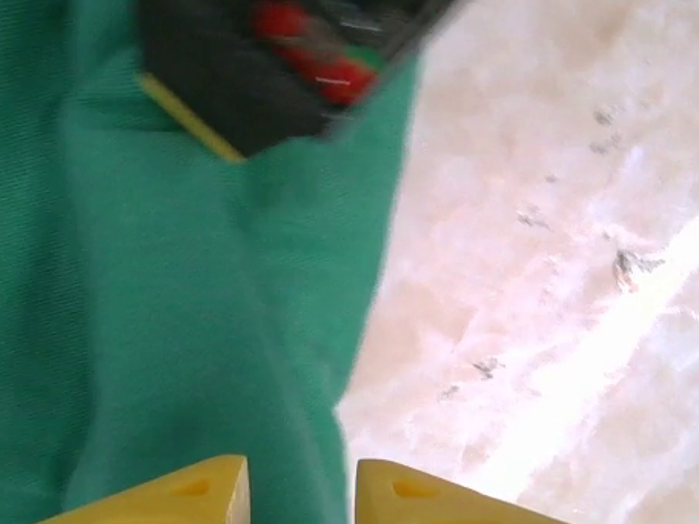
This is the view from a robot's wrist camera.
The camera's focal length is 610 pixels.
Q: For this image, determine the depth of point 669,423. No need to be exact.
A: 226mm
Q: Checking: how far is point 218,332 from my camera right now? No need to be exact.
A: 151mm
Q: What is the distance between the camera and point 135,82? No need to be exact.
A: 160mm
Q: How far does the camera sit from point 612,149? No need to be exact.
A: 226mm
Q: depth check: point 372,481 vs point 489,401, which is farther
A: Point 489,401
